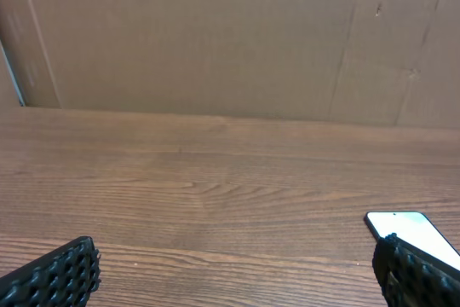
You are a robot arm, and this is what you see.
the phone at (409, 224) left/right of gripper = Right
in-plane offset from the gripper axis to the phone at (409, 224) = 21 cm to the right; 15 cm down
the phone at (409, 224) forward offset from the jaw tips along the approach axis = 19 cm
